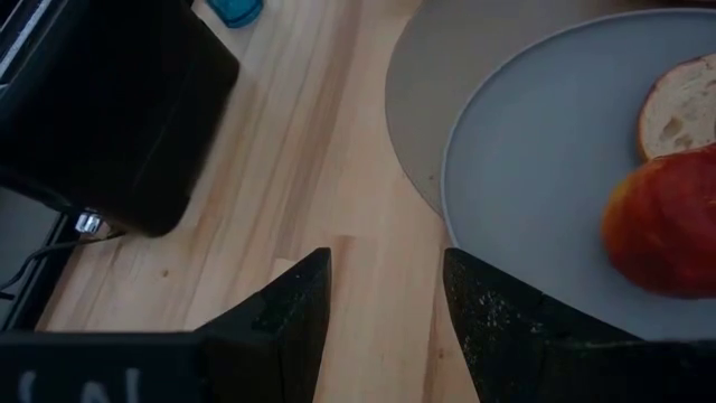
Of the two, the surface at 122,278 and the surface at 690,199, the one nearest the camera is the surface at 690,199.
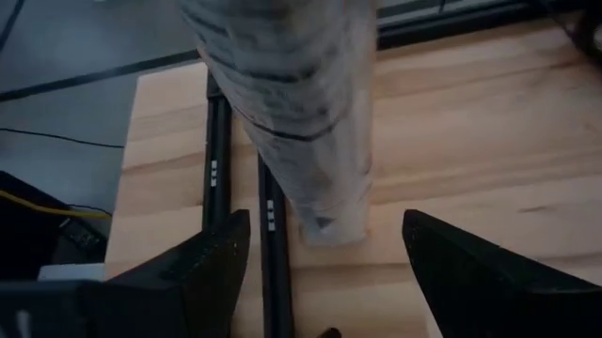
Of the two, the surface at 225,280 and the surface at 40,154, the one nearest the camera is the surface at 225,280.
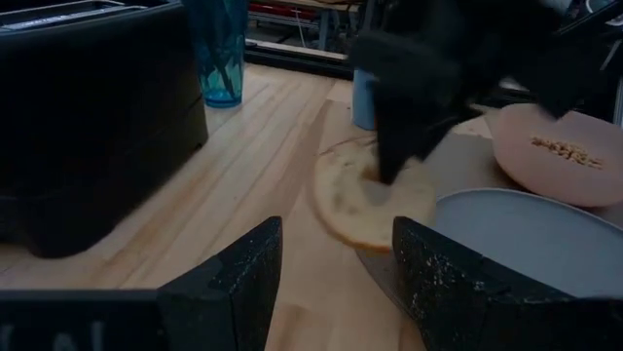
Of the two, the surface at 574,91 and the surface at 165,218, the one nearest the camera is the surface at 574,91.
